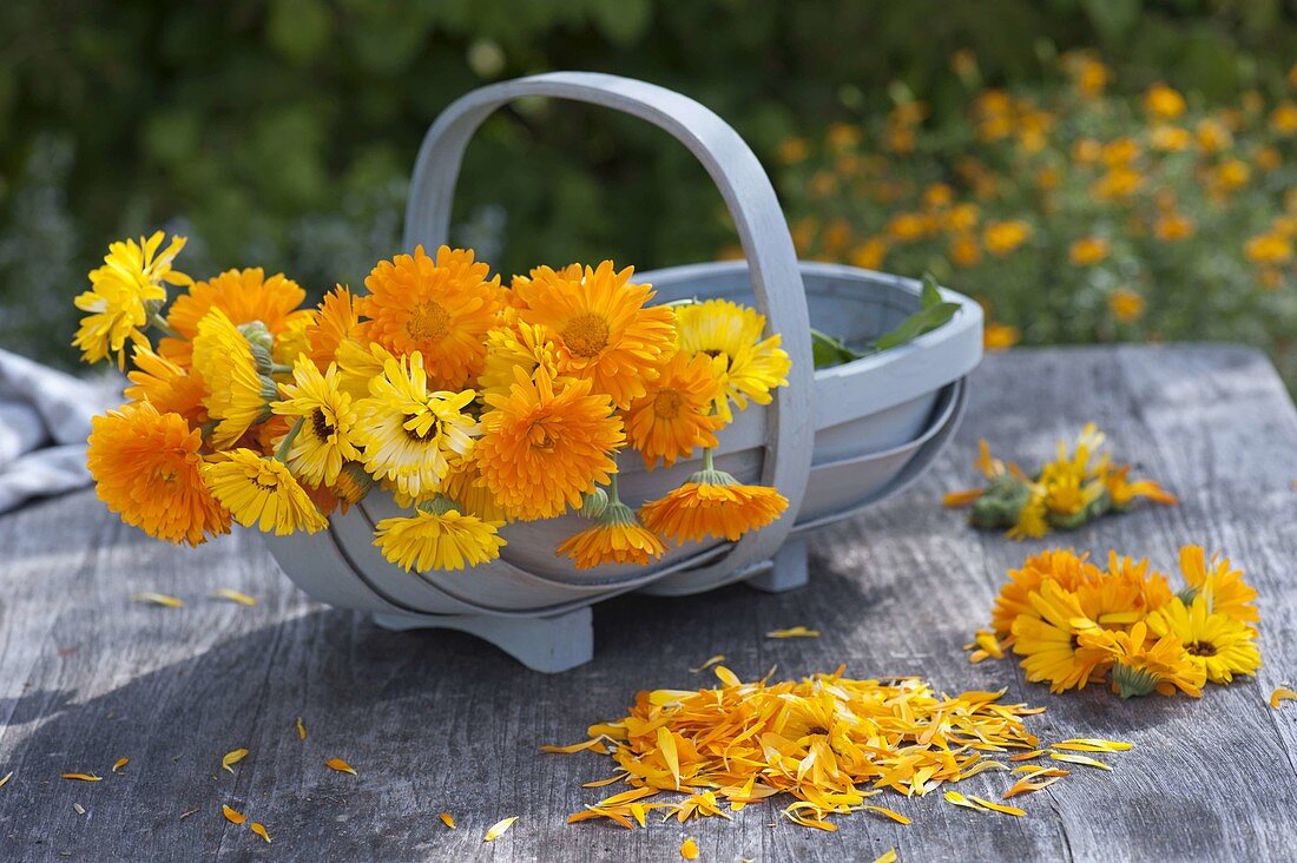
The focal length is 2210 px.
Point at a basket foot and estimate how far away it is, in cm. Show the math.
Location: (517, 634)
Endpoints: (374, 617), (592, 645)
Apparent size = √((592 − 374)² + (645 − 617)²) = 220 px
Physical size ≈ 10.8 cm
Distance from the camera = focal length × physical size / apparent size = 2210 × 10.8 / 220 = 108.5 cm
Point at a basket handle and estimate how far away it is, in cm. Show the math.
Location: (743, 211)
Endpoints: (514, 83), (814, 437)
Apparent size = √((814 − 514)² + (437 − 83)²) = 464 px
Physical size ≈ 21.8 cm
Distance from the camera = focal length × physical size / apparent size = 2210 × 21.8 / 464 = 103.8 cm
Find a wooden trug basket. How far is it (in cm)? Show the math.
Location: (769, 447)
Endpoints: (344, 607), (909, 281)
Apparent size = √((909 − 344)² + (607 − 281)²) = 652 px
Physical size ≈ 31.8 cm
Distance from the camera = focal length × physical size / apparent size = 2210 × 31.8 / 652 = 107.8 cm
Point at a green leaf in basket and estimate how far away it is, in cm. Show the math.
Location: (921, 317)
Endpoints: (879, 349), (941, 297)
Apparent size = √((941 − 879)² + (349 − 297)²) = 81 px
Physical size ≈ 4.2 cm
Distance from the camera = focal length × physical size / apparent size = 2210 × 4.2 / 81 = 114.6 cm
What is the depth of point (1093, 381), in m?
1.505
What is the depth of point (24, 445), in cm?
140.3
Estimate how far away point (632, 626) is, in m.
1.133
